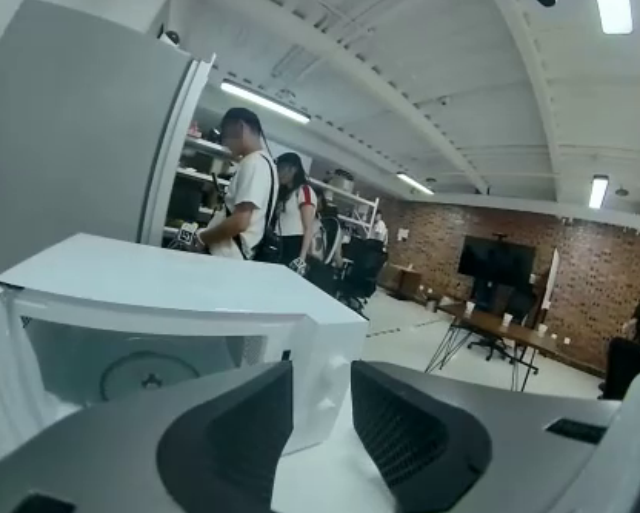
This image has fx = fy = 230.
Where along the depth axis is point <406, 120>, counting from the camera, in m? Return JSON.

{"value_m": 2.575}

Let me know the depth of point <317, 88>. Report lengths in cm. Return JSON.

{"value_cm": 267.2}

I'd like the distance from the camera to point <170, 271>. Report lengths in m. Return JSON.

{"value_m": 0.303}

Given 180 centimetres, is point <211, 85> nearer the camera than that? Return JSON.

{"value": false}

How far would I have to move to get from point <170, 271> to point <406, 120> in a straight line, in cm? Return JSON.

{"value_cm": 315.0}

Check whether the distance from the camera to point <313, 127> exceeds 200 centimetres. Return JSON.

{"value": true}

